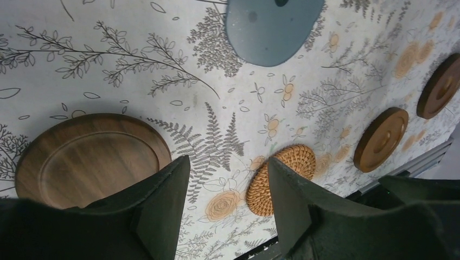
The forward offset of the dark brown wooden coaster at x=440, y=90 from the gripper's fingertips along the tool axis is 209 mm.
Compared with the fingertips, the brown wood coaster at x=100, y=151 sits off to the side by 81 mm left.
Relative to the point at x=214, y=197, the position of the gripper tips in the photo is higher.
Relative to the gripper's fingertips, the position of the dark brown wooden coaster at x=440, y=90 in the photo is higher.
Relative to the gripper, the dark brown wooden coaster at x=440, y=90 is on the right.
